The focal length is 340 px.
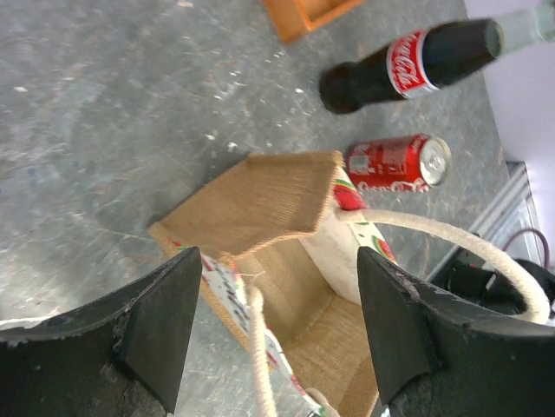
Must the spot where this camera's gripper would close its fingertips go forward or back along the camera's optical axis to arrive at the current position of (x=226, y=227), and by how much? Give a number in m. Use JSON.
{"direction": "forward", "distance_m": 0.121}

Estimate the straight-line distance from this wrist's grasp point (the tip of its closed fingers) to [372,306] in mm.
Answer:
47

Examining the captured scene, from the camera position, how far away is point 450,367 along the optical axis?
0.066 meters

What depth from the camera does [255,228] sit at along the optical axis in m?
0.251

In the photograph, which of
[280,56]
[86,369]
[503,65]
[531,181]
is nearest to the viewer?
[86,369]

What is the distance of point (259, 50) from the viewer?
37.1 cm

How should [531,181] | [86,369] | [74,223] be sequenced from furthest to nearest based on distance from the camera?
[531,181] > [74,223] > [86,369]

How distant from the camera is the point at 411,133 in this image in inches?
20.21

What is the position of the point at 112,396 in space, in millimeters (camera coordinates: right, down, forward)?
(-36, 40, 71)

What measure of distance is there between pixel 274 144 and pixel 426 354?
0.332 m

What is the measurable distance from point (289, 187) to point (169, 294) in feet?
0.582

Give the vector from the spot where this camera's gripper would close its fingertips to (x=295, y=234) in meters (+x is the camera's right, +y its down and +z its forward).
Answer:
(0.011, -0.001, 0.077)

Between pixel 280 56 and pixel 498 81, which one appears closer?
pixel 280 56

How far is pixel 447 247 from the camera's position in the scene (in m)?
0.584

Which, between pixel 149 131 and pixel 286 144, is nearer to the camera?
pixel 149 131

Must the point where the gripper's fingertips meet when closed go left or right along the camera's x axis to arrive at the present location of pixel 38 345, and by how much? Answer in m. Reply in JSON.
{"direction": "left", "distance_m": 0.033}

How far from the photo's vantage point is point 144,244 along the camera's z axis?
1.055 feet

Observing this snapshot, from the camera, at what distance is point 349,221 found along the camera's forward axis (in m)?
0.272

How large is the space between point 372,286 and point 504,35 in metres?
0.256

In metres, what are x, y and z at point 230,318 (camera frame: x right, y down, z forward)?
(-0.057, 0.120, 0.367)

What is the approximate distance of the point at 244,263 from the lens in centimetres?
37.4

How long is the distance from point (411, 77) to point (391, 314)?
27.3 centimetres

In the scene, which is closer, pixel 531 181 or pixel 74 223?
pixel 74 223

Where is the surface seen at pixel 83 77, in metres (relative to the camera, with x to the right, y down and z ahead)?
(-0.170, -0.111, 0.286)

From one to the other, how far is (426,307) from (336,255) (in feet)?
0.907

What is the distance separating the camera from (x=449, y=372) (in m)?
0.066

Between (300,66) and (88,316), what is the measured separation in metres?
0.382
